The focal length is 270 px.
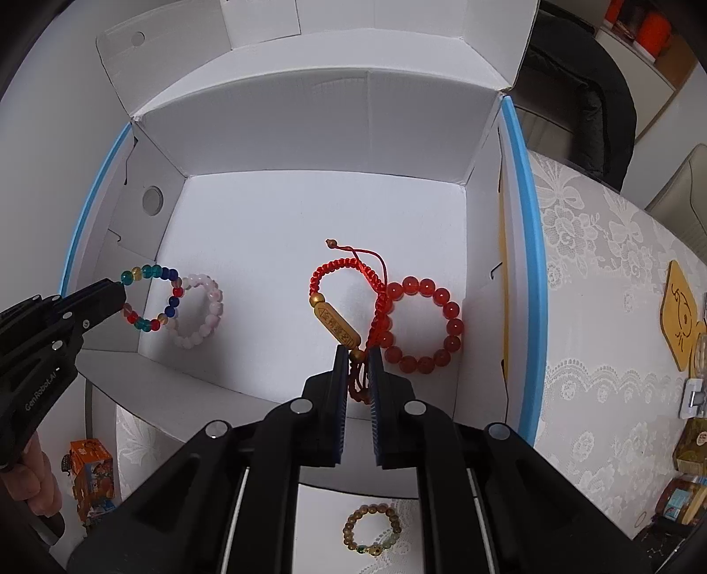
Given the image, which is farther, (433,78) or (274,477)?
(433,78)

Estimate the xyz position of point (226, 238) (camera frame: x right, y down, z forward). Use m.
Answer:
(-0.133, -0.049, 0.243)

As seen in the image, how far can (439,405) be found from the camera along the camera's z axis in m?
0.197

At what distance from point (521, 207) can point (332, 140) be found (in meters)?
0.163

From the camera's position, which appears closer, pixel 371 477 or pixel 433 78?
pixel 371 477

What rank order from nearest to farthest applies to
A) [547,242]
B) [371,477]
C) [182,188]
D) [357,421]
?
[371,477] → [357,421] → [547,242] → [182,188]

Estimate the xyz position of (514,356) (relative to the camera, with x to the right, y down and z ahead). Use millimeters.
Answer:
(73, 33, 111)

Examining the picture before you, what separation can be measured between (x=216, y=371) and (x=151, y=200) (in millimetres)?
198

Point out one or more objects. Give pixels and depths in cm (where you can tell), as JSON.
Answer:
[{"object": "open white box", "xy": [274, 230], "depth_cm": 24.1}, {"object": "multicoloured bead bracelet", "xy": [150, 298]}, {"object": "gold tag", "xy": [337, 325], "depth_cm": 13.2}, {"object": "wooden coaster", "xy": [683, 316]}, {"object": "pale pink bracelet", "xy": [199, 311]}, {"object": "red bead bracelet", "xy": [424, 325]}]

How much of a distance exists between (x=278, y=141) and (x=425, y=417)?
239 mm

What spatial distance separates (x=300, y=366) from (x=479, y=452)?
0.568ft

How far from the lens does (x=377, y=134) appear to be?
0.640ft

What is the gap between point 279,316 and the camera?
0.727ft

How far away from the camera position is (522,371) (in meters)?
0.100

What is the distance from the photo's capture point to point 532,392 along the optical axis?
9.1 cm

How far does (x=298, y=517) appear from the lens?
0.593ft

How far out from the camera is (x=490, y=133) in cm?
15.9

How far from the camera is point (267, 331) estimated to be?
21.9 cm
